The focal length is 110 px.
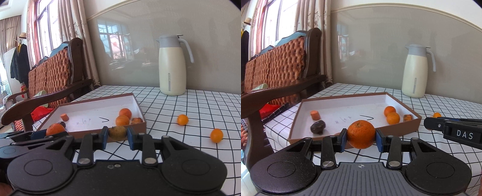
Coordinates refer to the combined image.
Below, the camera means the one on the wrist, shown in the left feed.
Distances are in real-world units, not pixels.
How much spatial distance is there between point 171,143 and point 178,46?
1.507 ft

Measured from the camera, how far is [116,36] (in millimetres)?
639

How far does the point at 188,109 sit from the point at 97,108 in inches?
14.01

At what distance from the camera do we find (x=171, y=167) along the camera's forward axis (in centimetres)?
4.8

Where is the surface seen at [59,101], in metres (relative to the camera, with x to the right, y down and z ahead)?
(-0.470, -0.006, 0.825)

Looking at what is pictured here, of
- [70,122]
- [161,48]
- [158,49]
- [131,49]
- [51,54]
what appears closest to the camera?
[70,122]

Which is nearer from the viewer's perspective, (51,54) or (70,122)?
(70,122)

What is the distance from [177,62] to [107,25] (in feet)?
1.743

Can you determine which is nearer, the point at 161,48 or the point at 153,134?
the point at 153,134

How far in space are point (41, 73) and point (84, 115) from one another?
1.106 meters

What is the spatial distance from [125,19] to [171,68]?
432 mm

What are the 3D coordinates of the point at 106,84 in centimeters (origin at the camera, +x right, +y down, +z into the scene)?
(-8.5, -13.5, 84.7)

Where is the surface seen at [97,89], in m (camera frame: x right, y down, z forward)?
(-0.139, -0.090, 0.753)

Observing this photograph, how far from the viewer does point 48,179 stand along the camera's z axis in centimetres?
3.6

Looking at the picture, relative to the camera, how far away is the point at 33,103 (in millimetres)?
457

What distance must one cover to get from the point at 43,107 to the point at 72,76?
40.6 centimetres

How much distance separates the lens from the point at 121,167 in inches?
2.08

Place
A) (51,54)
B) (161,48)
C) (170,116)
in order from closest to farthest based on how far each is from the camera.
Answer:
1. (170,116)
2. (161,48)
3. (51,54)

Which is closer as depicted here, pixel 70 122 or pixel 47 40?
pixel 70 122

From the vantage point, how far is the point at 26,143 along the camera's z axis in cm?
10.6

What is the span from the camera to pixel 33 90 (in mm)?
1344

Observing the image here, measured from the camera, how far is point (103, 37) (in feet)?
2.260

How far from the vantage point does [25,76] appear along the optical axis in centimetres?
166.3
